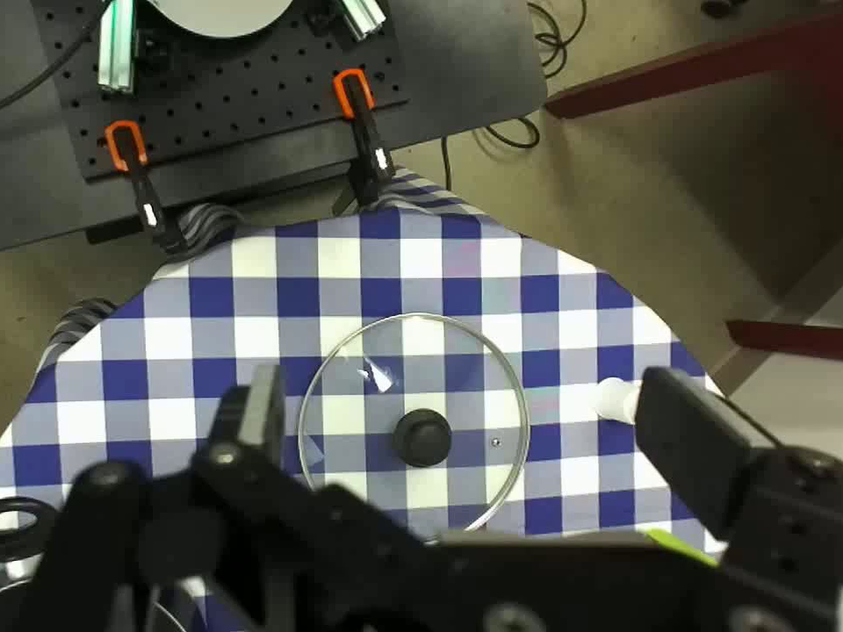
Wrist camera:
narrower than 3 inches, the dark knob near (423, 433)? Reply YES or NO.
YES
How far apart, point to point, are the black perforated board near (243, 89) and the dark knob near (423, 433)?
36.4 centimetres
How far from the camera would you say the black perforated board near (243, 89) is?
57.7 centimetres
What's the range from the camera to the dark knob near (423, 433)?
62.9 centimetres
